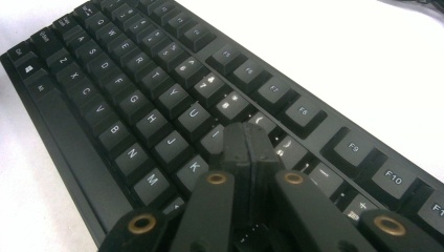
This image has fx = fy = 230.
dist the keyboard near [157, 105] to the spot at pixel [174, 10] (cm)? Write numbers in words.
eight centimetres
Say the depth of the keyboard near [157, 105]. I need it in cm. Write numbers in words.
thirteen centimetres
How far is the spot at pixel [311, 131] from me, looking through this camera (cm)? Write numbers in words.
eleven centimetres
Which sits closer to the camera, the spot at pixel [204, 86] or the spot at pixel [174, 10], in this frame?
the spot at pixel [204, 86]
is the spot at pixel [291, 66] closer than 7 centimetres to the camera
nope
what is distance of the spot at pixel [280, 176] to the camera
I need it in cm. Write numbers in words.
seven centimetres
In this picture, how far from the camera is the spot at pixel [47, 174] (cm)? Write numbers in words.
fourteen centimetres
Determine the distance from the spot at pixel [175, 152] to the spot at pixel [204, 86]. I need it in cm. Write numbers in words.
four centimetres
